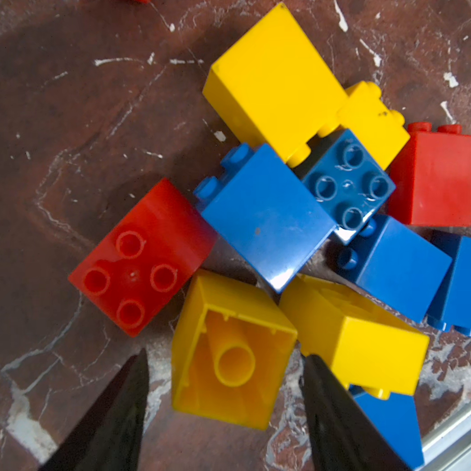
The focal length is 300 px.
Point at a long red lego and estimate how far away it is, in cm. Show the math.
Position in the image: (153, 250)
Edges: (115, 227), (180, 288)
Span in the image = √((180 - 115)² + (288 - 227)²) = 89 px
Actual span ≈ 3.0 cm
Distance from the camera = focal length · actual span / span in the image = 300 · 3.0 / 89 = 10.1 cm
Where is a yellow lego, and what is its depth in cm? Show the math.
Position in the image: (375, 123)
Edges: (346, 91), (400, 149)
Span in the image = √((400 - 346)² + (149 - 91)²) = 79 px
Actual span ≈ 3.3 cm
Distance from the camera = focal length · actual span / span in the image = 300 · 3.3 / 79 = 12.5 cm
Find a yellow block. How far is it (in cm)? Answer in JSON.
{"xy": [234, 338], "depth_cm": 9.6}
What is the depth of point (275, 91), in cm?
10.2
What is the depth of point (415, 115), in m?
0.146
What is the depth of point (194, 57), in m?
0.127
